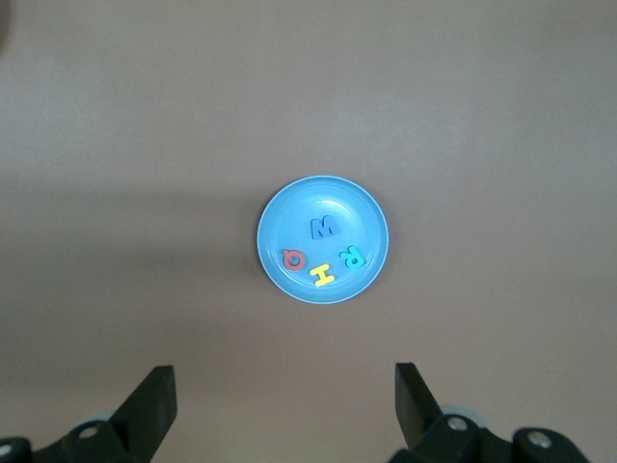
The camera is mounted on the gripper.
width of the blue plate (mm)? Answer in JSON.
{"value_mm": 196}
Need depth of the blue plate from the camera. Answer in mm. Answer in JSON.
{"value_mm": 575}
